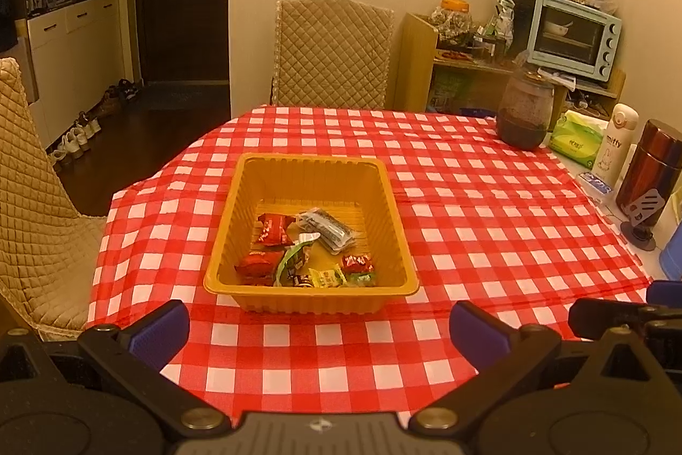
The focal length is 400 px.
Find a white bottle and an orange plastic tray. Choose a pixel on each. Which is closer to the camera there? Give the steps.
White bottle: at (612, 156), depth ~ 68.1 cm
Orange plastic tray: at (352, 188), depth ~ 60.2 cm
Compare the depths: 60.2 < 68.1
Closer: orange plastic tray
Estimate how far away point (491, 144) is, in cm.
83.0
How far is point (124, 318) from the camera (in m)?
0.424
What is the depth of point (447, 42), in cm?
138.7
